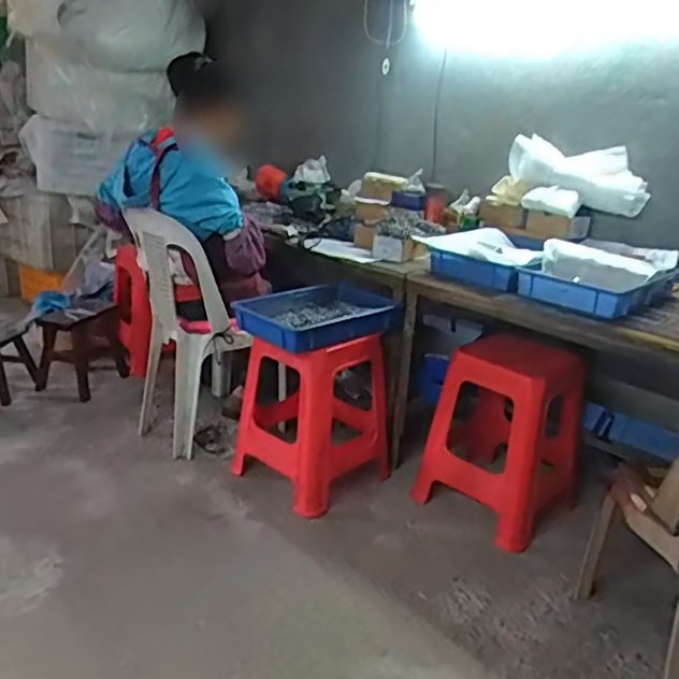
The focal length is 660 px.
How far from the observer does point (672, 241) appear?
1.865 m

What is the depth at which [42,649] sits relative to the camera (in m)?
1.267

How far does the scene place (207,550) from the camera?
63.01 inches

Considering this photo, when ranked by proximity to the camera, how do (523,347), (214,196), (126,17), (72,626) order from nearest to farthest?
(72,626), (214,196), (523,347), (126,17)

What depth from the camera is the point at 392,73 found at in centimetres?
220.1

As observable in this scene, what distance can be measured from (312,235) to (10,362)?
3.790 ft

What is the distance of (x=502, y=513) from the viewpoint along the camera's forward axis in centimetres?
170.5

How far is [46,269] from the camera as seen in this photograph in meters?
2.657

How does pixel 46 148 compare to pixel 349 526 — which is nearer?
pixel 349 526

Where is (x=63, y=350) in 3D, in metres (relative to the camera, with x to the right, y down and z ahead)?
(-0.926, 0.038, 2.202)

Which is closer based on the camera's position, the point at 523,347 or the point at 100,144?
the point at 523,347

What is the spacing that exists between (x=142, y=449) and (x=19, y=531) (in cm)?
49.0

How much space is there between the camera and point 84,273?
2594 millimetres

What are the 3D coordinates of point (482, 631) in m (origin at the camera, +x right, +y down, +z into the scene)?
(0.310, 0.631, 1.417)

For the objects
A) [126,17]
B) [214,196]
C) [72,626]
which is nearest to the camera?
[72,626]

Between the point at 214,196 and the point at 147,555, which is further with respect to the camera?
the point at 214,196

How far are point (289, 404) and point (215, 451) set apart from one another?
27.4 cm

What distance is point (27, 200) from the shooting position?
8.560 feet

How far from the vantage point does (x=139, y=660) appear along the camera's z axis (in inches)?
49.98

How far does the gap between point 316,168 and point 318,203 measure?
273 mm

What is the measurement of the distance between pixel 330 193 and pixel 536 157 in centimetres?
79.0

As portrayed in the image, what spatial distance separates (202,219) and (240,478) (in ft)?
2.413

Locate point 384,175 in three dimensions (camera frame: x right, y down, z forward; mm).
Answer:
(152, -560, 2238)
